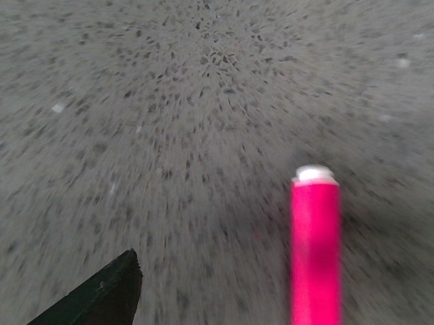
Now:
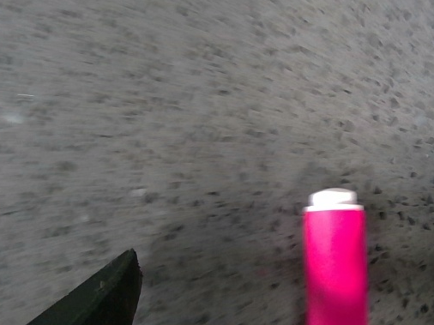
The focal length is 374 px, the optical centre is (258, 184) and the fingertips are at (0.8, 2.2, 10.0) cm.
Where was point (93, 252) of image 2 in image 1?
[119, 219]
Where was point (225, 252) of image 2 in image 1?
[227, 220]
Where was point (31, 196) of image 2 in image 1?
[67, 171]
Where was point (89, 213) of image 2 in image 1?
[115, 186]
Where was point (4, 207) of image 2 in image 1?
[45, 179]
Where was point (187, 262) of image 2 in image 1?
[195, 228]
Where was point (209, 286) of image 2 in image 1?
[213, 247]
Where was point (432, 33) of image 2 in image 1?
[396, 49]
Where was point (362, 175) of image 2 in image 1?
[339, 160]
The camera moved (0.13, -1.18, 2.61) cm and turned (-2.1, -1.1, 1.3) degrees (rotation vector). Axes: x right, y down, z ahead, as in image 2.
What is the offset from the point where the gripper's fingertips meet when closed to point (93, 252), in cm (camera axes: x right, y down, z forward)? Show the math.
In image 1: (119, 219)
Lens distortion: small
With the camera's turn undone = (119, 219) rotated by (2.1, 1.1, -1.3) degrees = (128, 208)
Disparity in y = 208 - 252 = -44 px
Pixels from centre = 208 - 184 = 24 px
Depth = (focal length · move down - pixels from centre · move ahead) / disparity = (374 · (-1.18) - 24 · 2.61) / (-44) = (-441.32 - 62.64) / (-44) = -503.96 / (-44) = 11.5 cm
Right of the camera = (x - centre x) · depth / focal length = (93 - 258) · 11.5 / 374 = -5.1 cm
Down from the camera = (y - centre y) · depth / focal length = (252 - 184) · 11.5 / 374 = 2.1 cm
Offset = (right, down, depth) - fingertips = (-5.1, 2.1, 11.5) - (0.8, 2.2, 10.0) = (-5.9, -0.1, 1.5) cm
Would the fingertips close on that exact spot? no
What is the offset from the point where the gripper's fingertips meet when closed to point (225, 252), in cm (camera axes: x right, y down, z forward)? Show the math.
In image 1: (227, 220)
Lens distortion: small
With the camera's turn undone = (227, 220) rotated by (2.1, 1.1, -1.3) degrees = (235, 207)
Disparity in y = 207 - 252 = -45 px
Pixels from centre = 207 - 184 = 23 px
Depth = (focal length · move down - pixels from centre · move ahead) / disparity = (374 · (-1.18) - 23 · 2.61) / (-45) = (-441.32 - 60.03) / (-45) = -501.35 / (-45) = 11.1 cm
Right of the camera = (x - centre x) · depth / focal length = (225 - 258) · 11.1 / 374 = -1.0 cm
Down from the camera = (y - centre y) · depth / focal length = (252 - 184) · 11.1 / 374 = 2.0 cm
Offset = (right, down, depth) - fingertips = (-1.0, 2.0, 11.1) - (0.8, 2.2, 10.0) = (-1.8, -0.2, 1.1) cm
Would the fingertips close on that exact spot? maybe
